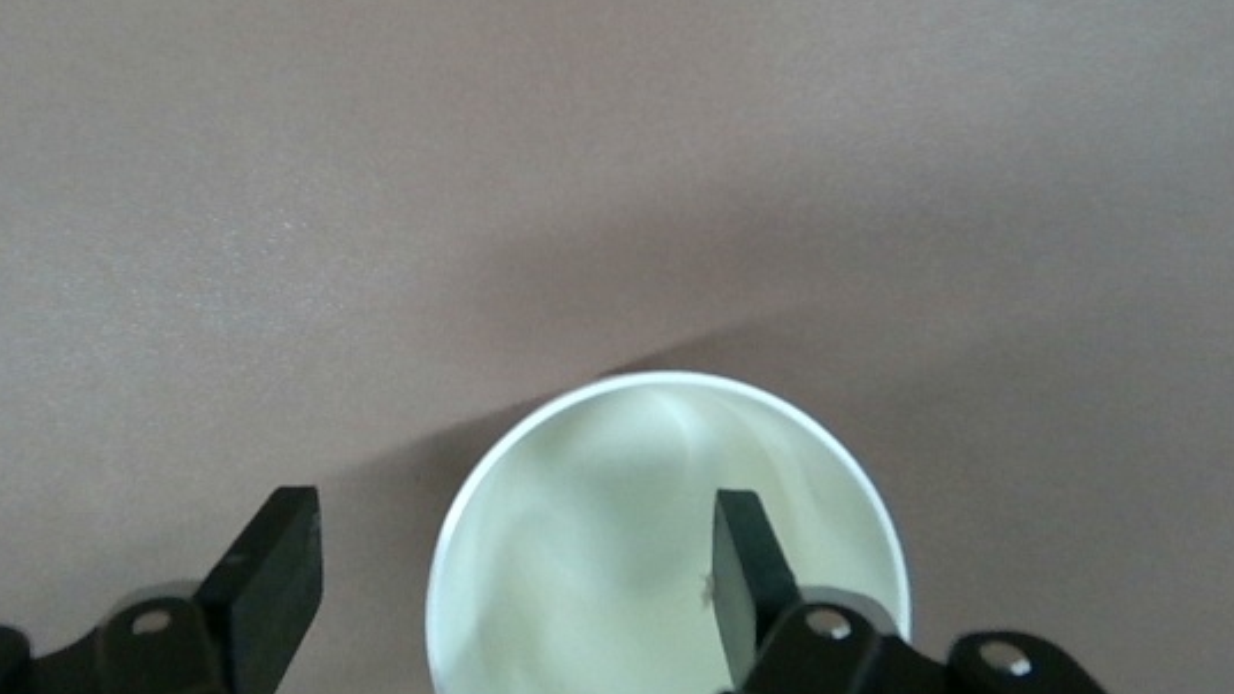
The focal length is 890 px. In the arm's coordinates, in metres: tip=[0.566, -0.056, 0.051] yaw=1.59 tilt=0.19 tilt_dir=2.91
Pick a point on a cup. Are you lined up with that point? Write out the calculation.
Cup: at (571, 621)
Spot straight below the gripper: (518, 502)
Error right in the picture ≈ 0.013 m
Error up in the picture ≈ -0.025 m
Picture right, in the arm's axes = (cos(yaw), sin(yaw)) = (cos(1.59), sin(1.59)) = (-0.019, 1.000)
Picture up, in the arm's axes = (-sin(yaw), cos(yaw)) = (-1.000, -0.019)
Move = error right × picture right + error up × picture up = 0.013 × (-0.019, 1.000) + (-0.025) × (-1.000, -0.019) = (0.025, 0.013) m
Goal = tip + move = (0.566, -0.056) + (0.025, 0.013) = (0.591, -0.043) m
Length of the move = √(0.025² + 0.013²) = 0.028 m
Lined up (within 0.02 m)? 0.028 ≥ 0.02, so no
